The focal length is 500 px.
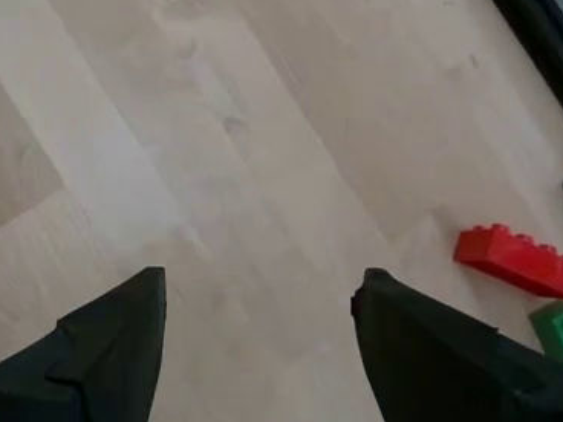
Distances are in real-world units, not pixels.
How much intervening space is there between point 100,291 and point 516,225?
258mm

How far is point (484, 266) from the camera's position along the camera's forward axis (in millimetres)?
310

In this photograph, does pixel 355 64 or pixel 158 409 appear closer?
pixel 158 409

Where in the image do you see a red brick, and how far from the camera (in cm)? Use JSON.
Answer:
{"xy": [519, 259], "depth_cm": 29.5}

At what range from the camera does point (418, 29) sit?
1.084 feet

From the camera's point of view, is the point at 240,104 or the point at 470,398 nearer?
the point at 470,398

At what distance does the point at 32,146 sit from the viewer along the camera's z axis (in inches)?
10.06

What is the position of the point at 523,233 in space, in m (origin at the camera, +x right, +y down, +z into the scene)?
(0.151, 0.014, 0.335)

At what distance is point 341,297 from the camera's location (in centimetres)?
29.7

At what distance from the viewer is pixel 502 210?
1.091 ft

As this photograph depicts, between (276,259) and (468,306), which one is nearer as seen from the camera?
(276,259)

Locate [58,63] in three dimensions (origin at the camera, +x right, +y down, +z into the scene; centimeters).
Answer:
(-12.5, -8.3, 26.4)

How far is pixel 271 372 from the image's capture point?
280mm

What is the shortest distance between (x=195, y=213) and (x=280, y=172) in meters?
0.06

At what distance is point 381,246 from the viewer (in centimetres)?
30.7

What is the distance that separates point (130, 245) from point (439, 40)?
0.772ft

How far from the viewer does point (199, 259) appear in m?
0.28

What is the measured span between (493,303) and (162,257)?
0.20 meters
